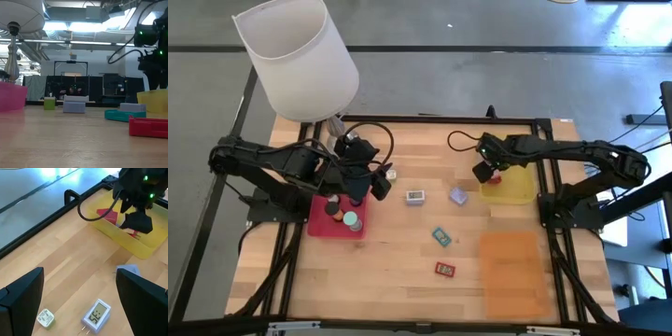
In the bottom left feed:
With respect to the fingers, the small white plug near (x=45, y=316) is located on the left.
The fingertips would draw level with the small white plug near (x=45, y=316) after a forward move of 20cm.
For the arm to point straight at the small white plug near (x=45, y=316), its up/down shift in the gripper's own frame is 22cm down.
